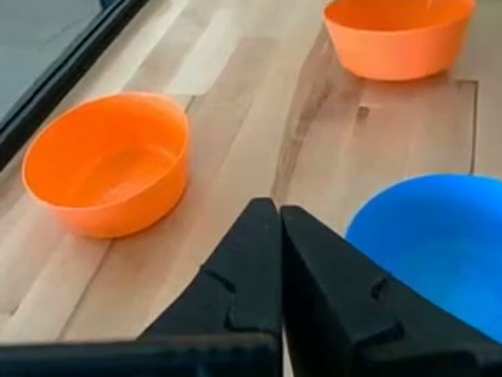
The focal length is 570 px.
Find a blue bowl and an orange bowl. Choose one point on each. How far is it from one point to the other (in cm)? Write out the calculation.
Blue bowl: at (459, 231), depth ≈ 32.7 cm
Orange bowl: at (107, 170), depth ≈ 44.2 cm
Offset across the image ≈ 23.1 cm
Depth offset = 44.2 - 32.7 = 11.5 cm
Distance = sqrt(offset across the image^2 + depth offset^2) = sqrt(23.1^2 + 11.5^2) = 25.8 cm
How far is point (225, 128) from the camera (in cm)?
46.2
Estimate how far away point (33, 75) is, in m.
2.363
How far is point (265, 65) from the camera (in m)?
0.520
